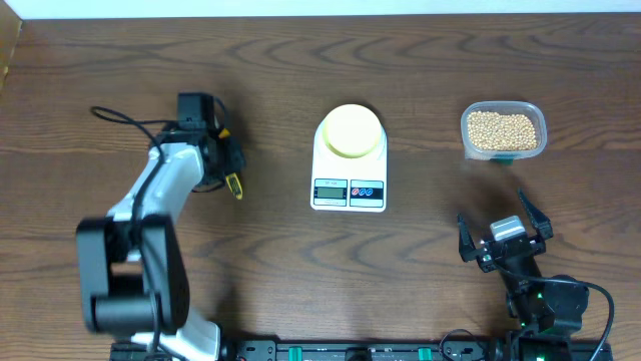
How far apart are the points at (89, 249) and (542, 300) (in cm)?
54.7
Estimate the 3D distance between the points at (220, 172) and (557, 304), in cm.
56.4
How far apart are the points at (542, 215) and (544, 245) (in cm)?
4.5
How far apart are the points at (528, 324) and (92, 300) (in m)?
0.57
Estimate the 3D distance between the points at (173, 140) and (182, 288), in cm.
22.7
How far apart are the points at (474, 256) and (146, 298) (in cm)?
49.1
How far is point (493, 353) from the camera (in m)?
0.71
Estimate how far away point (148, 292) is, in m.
0.46
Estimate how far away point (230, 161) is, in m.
0.83
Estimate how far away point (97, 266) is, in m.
0.46
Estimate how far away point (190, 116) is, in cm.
70.7
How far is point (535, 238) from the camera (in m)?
0.72
